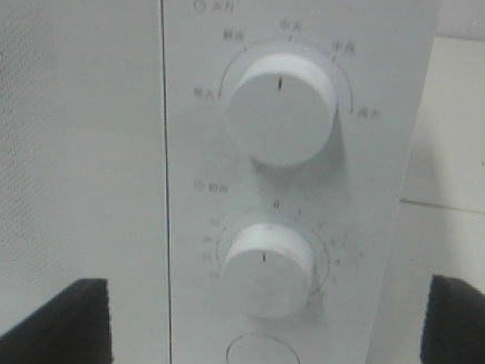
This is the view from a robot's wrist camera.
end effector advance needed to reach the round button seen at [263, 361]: 12cm.
